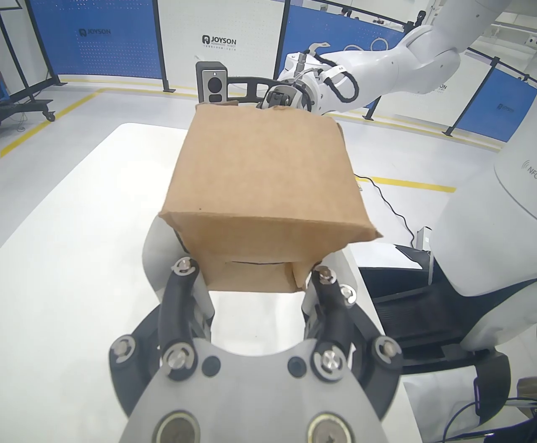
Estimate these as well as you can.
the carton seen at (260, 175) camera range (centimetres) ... 7.7
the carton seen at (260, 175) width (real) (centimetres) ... 7.4
